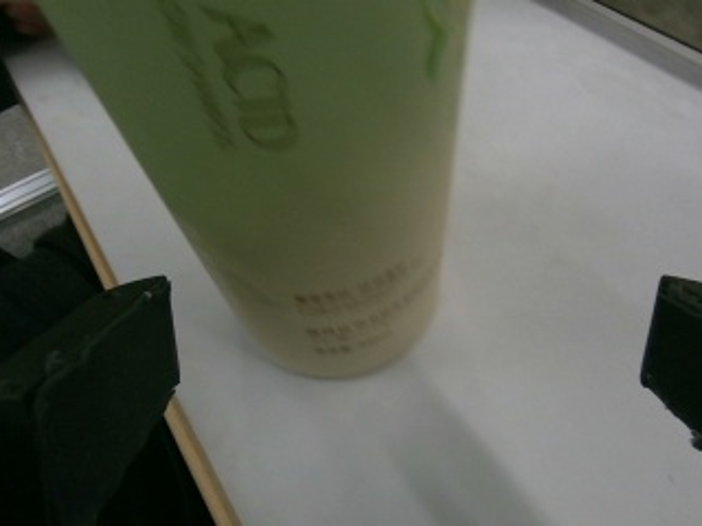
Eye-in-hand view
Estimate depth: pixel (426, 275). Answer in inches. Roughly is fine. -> Looks like 6 in.
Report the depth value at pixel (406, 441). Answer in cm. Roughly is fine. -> Maybe 16 cm.
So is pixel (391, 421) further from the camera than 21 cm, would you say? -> no
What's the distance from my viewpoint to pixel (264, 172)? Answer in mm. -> Roughly 93 mm.
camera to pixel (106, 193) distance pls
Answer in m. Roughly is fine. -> About 0.23 m from the camera.
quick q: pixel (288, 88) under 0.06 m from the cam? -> no
